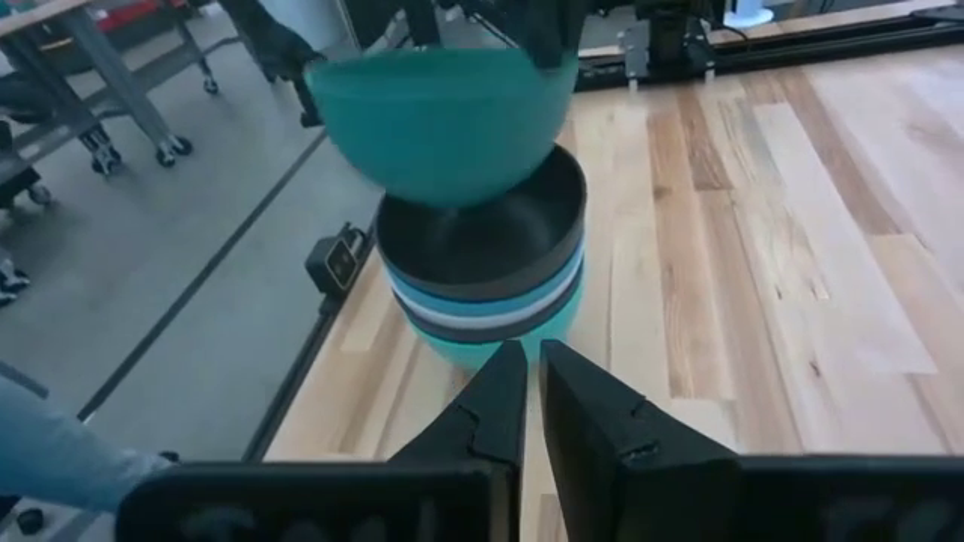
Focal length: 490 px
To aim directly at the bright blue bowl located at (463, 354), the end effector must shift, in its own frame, down.
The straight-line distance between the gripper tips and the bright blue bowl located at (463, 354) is 24 cm.
